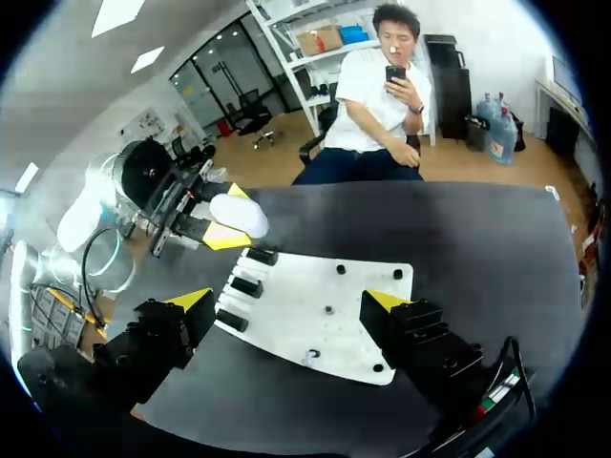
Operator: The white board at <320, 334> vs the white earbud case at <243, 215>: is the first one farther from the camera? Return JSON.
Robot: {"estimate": true}
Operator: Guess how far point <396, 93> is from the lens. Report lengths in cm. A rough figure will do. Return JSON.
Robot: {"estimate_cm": 54}
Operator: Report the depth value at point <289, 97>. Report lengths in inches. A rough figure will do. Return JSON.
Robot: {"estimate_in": 134}
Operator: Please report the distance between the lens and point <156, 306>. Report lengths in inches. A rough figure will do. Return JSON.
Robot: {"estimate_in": 3}
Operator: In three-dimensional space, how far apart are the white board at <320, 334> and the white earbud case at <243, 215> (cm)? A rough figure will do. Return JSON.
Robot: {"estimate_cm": 18}
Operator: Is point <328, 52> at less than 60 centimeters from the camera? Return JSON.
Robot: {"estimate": false}
